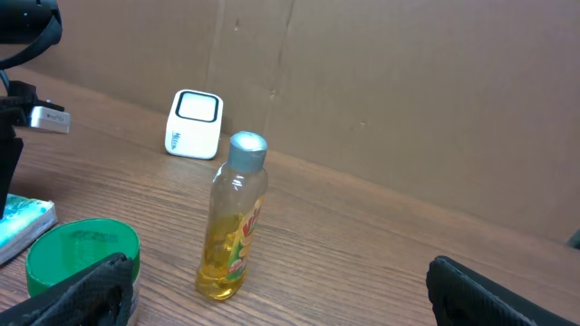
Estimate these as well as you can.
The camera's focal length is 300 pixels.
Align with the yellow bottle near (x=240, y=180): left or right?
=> For the yellow bottle near (x=240, y=180), it's left.
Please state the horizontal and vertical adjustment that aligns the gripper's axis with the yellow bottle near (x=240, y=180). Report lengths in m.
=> Shift 0.039 meters left and 0.043 meters down.
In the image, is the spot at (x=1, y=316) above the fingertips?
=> No.
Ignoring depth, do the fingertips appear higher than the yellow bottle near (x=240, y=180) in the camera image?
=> No.
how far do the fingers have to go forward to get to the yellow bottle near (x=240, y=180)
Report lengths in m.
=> Still 0.140 meters.
